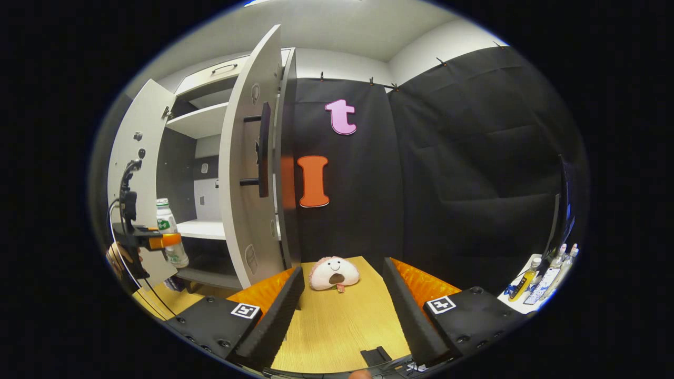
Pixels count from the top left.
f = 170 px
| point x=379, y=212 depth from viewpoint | 952 mm |
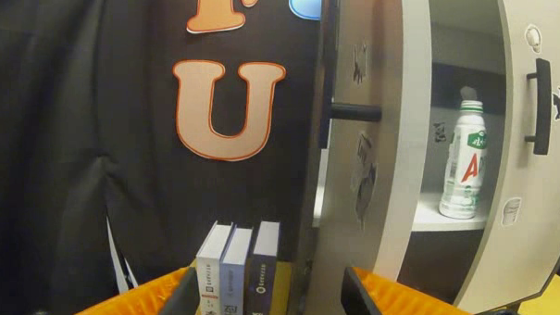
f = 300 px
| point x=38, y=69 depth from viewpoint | 494 mm |
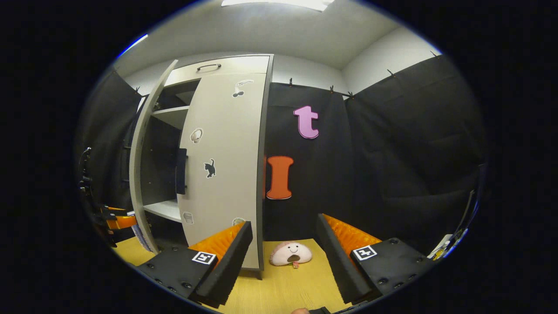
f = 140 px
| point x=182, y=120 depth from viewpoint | 492 mm |
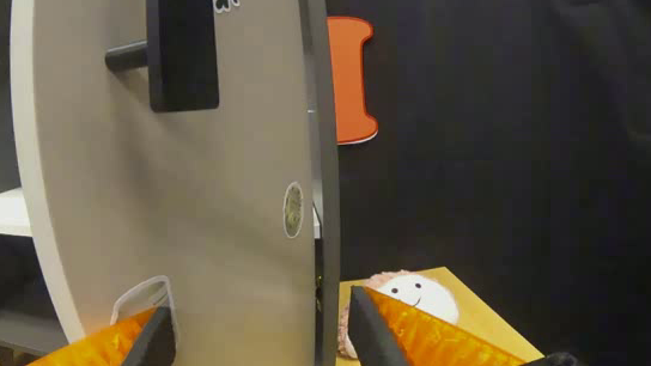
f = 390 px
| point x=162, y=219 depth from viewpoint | 157 mm |
